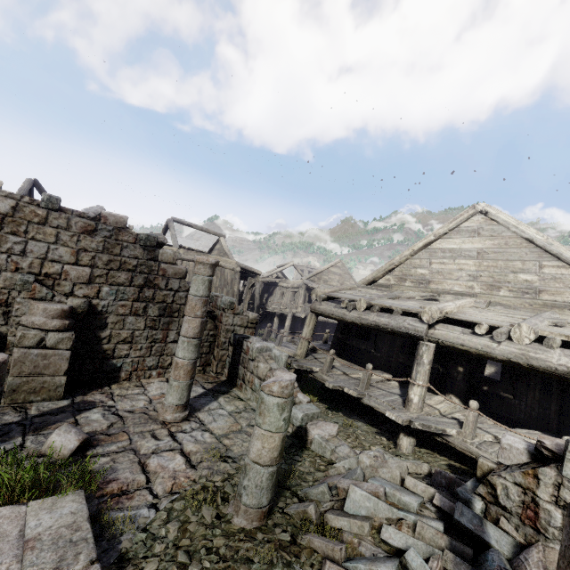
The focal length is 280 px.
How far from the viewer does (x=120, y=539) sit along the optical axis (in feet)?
11.9

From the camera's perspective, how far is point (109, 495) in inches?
169

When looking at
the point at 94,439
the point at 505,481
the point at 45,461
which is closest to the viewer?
the point at 505,481

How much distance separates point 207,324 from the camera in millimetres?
9930

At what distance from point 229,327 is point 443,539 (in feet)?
25.8

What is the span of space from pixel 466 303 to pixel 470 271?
1.43 metres

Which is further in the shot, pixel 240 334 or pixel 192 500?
pixel 240 334

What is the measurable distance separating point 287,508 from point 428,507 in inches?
82.6

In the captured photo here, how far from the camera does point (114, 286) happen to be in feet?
26.2

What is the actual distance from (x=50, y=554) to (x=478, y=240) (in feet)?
36.8

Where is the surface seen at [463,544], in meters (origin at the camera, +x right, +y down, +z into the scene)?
(2.19, 3.18, 3.50)

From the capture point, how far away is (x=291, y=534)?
3961mm

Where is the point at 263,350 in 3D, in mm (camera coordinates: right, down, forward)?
(-695, 2085, 9078)

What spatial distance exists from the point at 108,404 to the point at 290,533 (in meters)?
5.38

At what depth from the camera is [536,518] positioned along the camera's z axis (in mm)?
3686

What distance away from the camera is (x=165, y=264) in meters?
8.77

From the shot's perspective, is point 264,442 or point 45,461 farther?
point 45,461

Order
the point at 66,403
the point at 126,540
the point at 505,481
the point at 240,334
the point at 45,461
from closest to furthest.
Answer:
the point at 126,540 < the point at 505,481 < the point at 45,461 < the point at 66,403 < the point at 240,334

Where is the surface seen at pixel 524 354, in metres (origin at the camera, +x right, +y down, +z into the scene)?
(4.86, 1.42, 5.80)

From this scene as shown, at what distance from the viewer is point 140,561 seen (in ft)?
11.0

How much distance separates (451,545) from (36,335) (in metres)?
8.38

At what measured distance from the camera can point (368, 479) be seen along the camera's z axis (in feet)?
16.1
